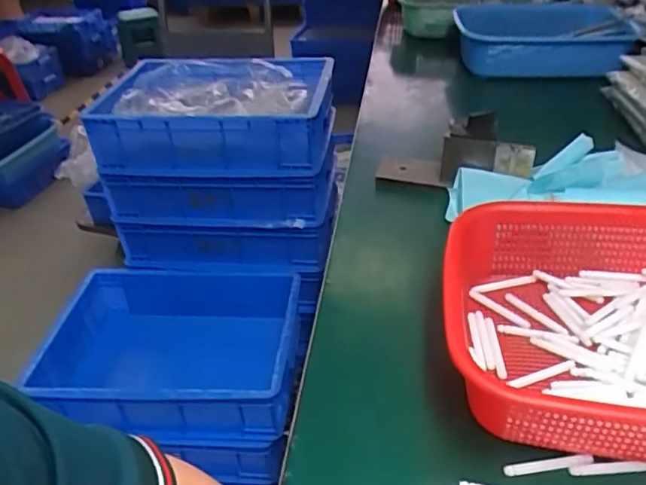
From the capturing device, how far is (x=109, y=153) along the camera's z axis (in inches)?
39.72

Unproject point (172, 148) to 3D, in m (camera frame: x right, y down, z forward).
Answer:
(-0.257, -0.160, 0.990)

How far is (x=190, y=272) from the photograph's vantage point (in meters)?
1.111

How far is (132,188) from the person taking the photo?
1.043 meters

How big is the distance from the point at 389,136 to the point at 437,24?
12.92 inches

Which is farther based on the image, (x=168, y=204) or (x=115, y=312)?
(x=115, y=312)

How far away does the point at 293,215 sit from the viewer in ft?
3.375

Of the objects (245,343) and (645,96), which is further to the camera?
(245,343)

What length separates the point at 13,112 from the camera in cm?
215.5

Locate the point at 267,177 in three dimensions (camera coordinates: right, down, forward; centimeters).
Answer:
(-9.5, -11.1, 98.9)

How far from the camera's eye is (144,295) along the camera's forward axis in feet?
3.740

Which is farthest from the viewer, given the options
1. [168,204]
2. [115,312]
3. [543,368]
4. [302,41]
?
[302,41]

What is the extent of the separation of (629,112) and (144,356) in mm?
953

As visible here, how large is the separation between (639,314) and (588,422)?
0.138 m

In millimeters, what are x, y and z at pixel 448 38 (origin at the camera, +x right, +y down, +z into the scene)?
(215, -351, 994)

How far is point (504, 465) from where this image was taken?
370mm

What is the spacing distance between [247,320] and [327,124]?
0.406 metres

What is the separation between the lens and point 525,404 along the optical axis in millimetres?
336

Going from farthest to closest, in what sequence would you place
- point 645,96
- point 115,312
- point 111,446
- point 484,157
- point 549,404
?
point 115,312 → point 645,96 → point 484,157 → point 549,404 → point 111,446

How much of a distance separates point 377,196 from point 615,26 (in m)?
0.487

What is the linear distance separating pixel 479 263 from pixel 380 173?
21.8 centimetres

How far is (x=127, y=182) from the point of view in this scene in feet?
3.403

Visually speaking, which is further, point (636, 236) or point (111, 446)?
point (636, 236)
